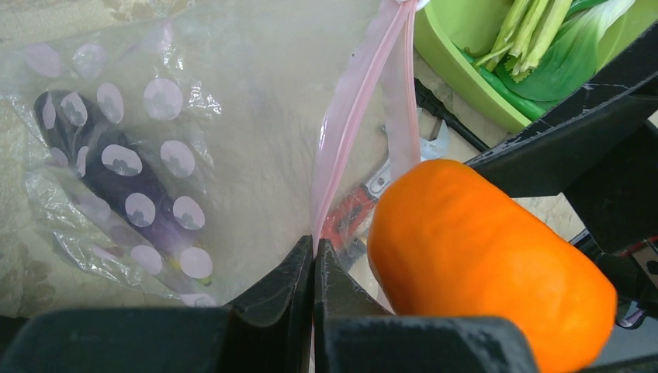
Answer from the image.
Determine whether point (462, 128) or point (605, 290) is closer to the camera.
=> point (605, 290)
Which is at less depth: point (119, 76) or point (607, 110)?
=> point (607, 110)
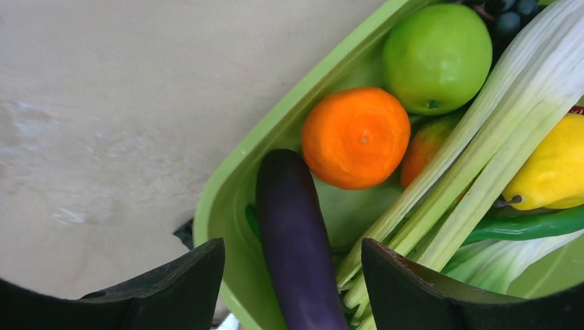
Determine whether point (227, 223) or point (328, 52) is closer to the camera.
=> point (227, 223)
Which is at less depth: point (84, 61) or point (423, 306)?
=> point (423, 306)
